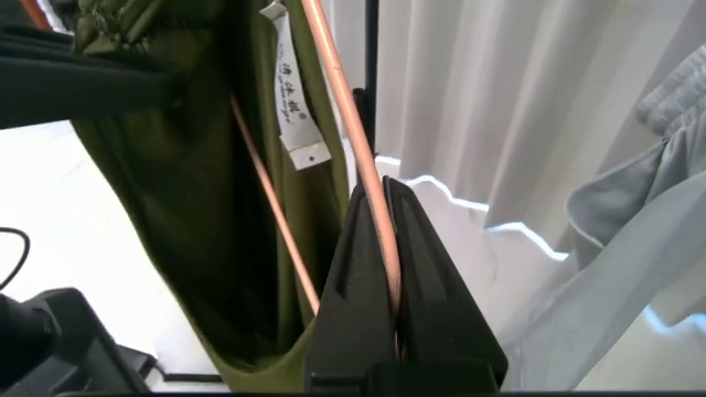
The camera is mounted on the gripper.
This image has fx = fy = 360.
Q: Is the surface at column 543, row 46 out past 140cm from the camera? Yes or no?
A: no
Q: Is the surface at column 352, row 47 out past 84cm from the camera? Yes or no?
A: yes
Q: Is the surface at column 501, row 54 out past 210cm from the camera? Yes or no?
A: no
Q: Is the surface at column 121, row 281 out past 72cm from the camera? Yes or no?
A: yes
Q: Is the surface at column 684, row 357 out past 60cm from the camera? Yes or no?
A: yes
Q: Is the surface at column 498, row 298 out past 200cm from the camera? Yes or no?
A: no
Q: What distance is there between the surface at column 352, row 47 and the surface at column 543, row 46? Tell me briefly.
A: 73.5cm
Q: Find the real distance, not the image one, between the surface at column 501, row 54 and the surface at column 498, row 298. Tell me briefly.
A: Around 76.6cm.
